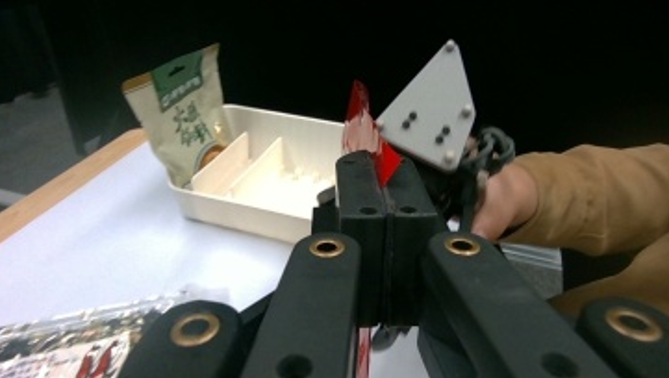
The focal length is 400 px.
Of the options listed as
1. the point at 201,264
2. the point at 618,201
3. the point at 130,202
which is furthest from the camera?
the point at 130,202

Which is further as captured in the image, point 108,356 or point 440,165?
point 108,356

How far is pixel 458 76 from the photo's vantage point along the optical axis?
0.229 meters

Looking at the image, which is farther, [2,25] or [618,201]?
[2,25]

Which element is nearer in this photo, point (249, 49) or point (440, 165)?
point (440, 165)

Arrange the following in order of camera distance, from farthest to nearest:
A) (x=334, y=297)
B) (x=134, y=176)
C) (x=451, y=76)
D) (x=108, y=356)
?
(x=134, y=176)
(x=108, y=356)
(x=451, y=76)
(x=334, y=297)

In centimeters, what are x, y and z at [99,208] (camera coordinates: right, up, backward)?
(-28.6, -2.4, -49.4)

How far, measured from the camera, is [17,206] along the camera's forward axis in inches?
20.55

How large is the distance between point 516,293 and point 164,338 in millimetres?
54

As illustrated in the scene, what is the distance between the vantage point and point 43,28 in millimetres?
1260

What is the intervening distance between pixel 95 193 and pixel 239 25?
2.243 ft

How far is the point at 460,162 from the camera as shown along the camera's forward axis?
0.244 metres

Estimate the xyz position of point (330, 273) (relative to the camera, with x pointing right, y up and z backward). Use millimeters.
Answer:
(-1, -15, -70)

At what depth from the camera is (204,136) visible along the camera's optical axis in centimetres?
49.4

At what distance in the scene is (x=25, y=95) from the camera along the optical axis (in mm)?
2315

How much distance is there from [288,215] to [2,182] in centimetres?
181.1

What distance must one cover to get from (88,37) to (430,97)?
1.449m

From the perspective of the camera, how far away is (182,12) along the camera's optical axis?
111.6 centimetres

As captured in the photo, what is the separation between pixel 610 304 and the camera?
0.196 feet

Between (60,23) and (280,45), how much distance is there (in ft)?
2.485

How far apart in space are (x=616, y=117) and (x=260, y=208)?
2.540 feet

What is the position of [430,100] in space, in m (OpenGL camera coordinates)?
(0.056, 0.051, -0.233)

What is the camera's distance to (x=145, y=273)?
41.1 cm
